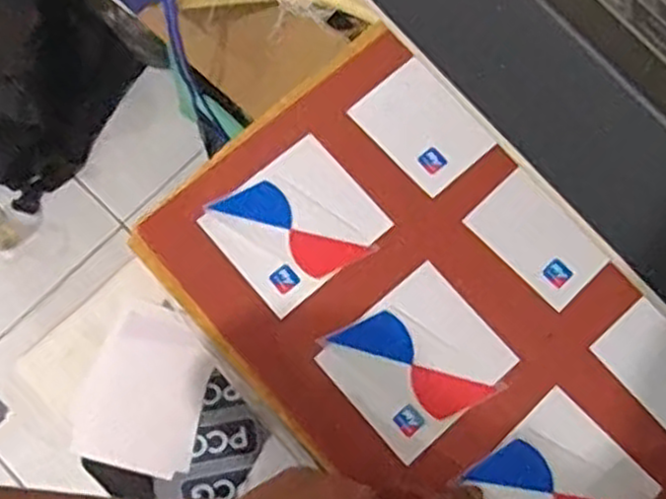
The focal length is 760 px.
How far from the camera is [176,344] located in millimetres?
638

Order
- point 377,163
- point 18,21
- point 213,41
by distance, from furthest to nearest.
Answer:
point 18,21 > point 213,41 > point 377,163

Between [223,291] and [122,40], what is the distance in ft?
3.230

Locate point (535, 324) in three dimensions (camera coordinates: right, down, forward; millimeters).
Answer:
(134, 50, 495)

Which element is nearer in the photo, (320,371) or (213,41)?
(320,371)

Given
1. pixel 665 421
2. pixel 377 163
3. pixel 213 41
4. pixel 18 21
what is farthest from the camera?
pixel 18 21

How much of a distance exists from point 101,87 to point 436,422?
1085mm

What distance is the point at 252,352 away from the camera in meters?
0.494

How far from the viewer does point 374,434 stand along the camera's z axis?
0.478 meters

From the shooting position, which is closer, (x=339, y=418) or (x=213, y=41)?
(x=339, y=418)

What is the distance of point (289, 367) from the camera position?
0.490 meters

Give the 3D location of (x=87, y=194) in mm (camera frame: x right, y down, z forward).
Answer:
(-431, -96, 1347)

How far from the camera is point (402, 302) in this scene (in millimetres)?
501

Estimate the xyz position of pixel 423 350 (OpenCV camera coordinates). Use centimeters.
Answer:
(6.0, 6.6, 49.4)

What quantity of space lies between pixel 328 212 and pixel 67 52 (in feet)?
3.280

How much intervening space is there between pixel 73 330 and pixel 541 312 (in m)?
0.385

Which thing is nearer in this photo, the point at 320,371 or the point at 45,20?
the point at 320,371

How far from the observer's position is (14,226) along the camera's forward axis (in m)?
1.324

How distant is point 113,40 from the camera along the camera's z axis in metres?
1.355

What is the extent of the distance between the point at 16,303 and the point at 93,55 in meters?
0.462

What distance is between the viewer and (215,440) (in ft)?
2.027

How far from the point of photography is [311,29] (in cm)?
70.0

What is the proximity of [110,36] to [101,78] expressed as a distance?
0.074m
